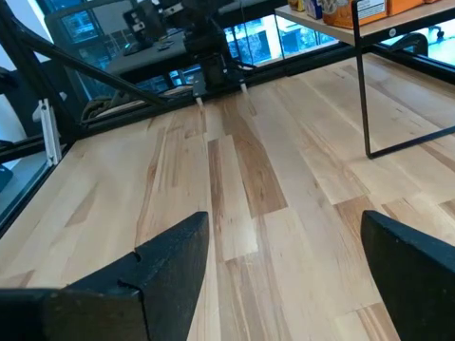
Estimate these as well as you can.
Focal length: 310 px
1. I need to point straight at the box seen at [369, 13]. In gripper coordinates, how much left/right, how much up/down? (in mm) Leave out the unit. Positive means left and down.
(-106, -98)
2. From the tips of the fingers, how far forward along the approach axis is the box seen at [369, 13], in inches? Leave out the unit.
10.7
